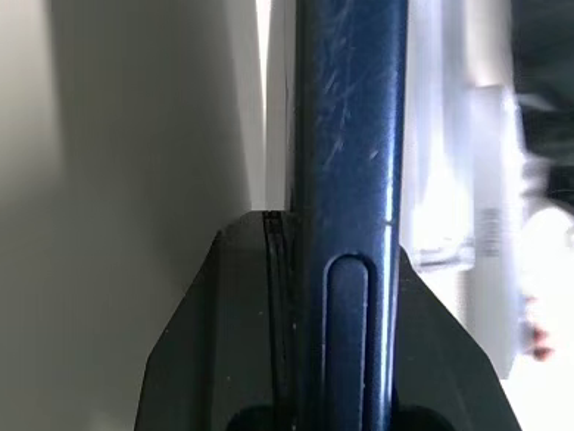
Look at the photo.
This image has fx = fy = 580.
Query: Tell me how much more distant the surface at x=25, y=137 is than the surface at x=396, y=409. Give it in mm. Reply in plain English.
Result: by 21 mm
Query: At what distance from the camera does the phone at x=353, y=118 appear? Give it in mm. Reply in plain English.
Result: The depth is 56 mm.
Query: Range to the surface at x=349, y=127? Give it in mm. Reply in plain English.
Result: 56 mm or so.
